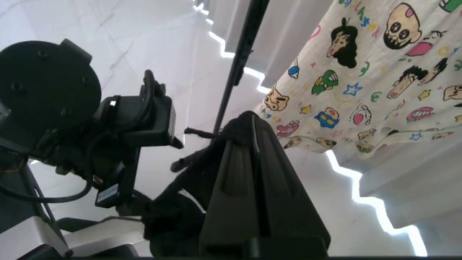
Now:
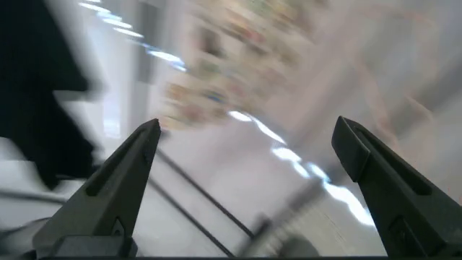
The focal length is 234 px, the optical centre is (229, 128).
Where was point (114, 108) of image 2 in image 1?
[196, 104]
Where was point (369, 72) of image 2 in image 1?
out of view
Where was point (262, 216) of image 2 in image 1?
out of view
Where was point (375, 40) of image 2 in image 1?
out of view
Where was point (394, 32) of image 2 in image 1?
out of view
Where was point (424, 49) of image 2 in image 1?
out of view
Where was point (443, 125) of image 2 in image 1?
out of view
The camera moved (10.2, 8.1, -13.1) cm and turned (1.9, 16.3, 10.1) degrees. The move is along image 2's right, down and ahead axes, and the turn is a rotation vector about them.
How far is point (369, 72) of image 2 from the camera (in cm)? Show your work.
Match in image 1: out of view, so can't triangulate
Depth by eye: about 88.8 cm
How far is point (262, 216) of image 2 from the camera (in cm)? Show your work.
Match in image 1: out of view, so can't triangulate
Depth by eye: about 115.9 cm
